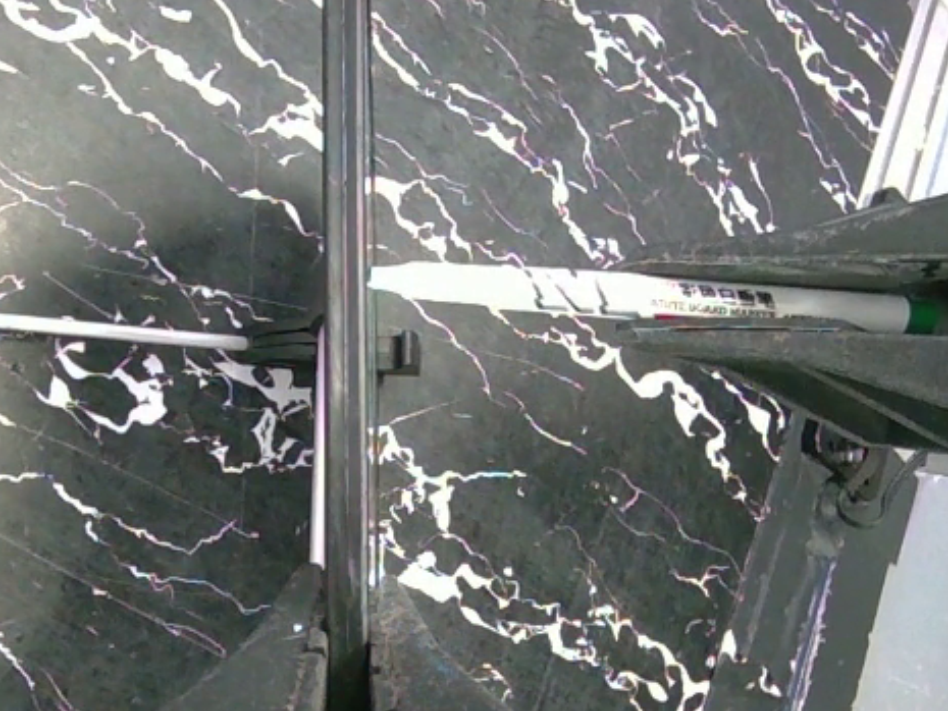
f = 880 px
1. teleop check: sideways distance from claw to the marker (centimetres)?
Right 3.2 centimetres
2. After a 3.6 centimetres push forward along its pointing axis, is the end effector still shy of the marker?
Yes
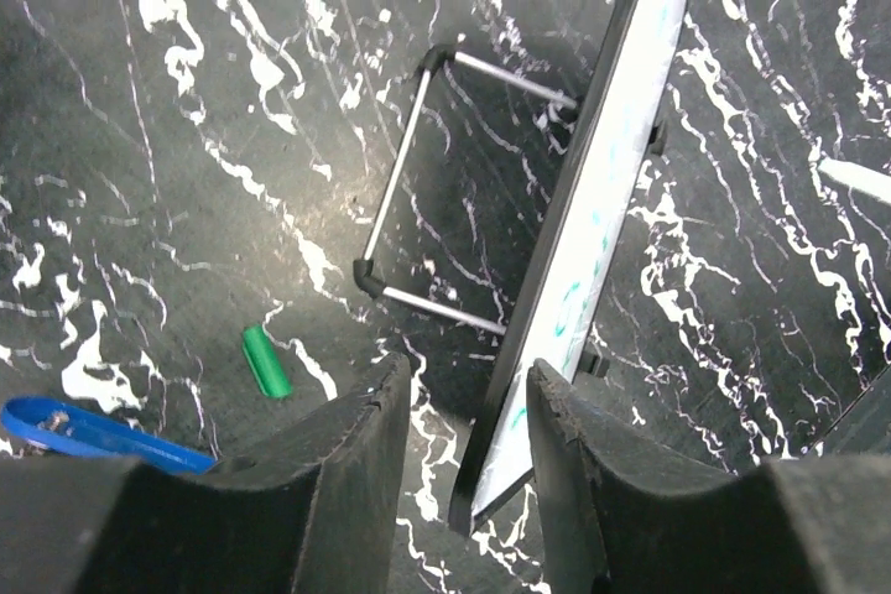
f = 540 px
3. teleop check: sideways distance from claw to the marker at (890, 191) (centimetres)?
Right 18.1 centimetres
4. After a 20 centimetres push forward along its pointing axis, is the end effector still shy of the marker at (890, 191)?
No
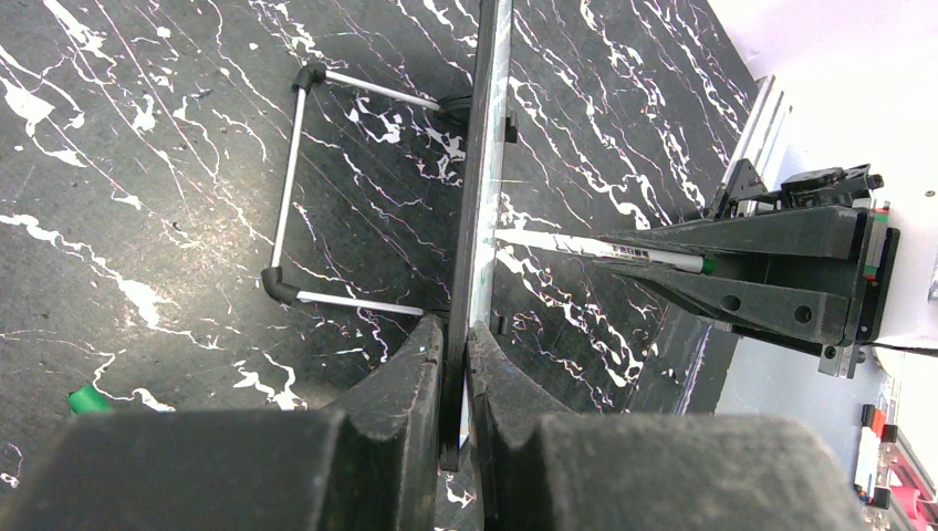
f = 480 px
5. teleop check: sideways distance from claw to the small green cap at (86, 401) (centimetres)?
Left 17.8 centimetres
6. After a 7 centimetres push forward along its pointing axis, is the end effector still shy of the marker at (552, 242)?
Yes
